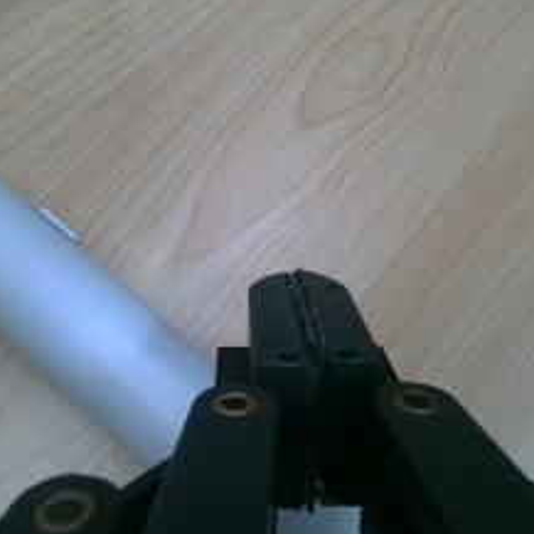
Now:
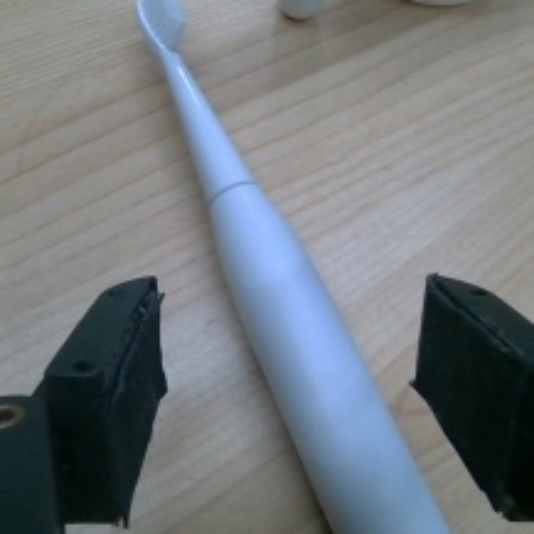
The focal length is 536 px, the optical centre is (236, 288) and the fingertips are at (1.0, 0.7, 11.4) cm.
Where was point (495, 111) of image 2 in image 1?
[73, 65]
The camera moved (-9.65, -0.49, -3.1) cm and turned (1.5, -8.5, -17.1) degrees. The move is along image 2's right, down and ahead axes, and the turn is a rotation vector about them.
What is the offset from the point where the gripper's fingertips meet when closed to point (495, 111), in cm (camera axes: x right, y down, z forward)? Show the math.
Match in image 1: (73, 65)
Lens distortion: small
Without the rotation = (73, 65) rotated by (-1.5, 8.5, 17.1) degrees = (224, 61)
Shift in x = 224 - 495 = -271 px
Pixels from centre = 224 - 236 = -12 px
Depth = (focal length * move right - pixels from centre * move ahead) / shift = (536 * (-9.65) - (-12) * (-3.1)) / (-271) = (-5172.4 - 37.2) / (-271) = -5209.6 / (-271) = 19.2 cm
Right of the camera = (x - centre x) * depth / focal length = (495 - 236) * 19.2 / 536 = 9.3 cm
Down from the camera = (y - centre y) * depth / focal length = (111 - 288) * 19.2 / 536 = -6.3 cm
From the fingertips = (right, down, depth) - fingertips = (9.3, -6.3, 19.2) - (1.0, 0.7, 11.4) = (8.3, -7.0, 7.8) cm
Is that point where the fingertips would close? no
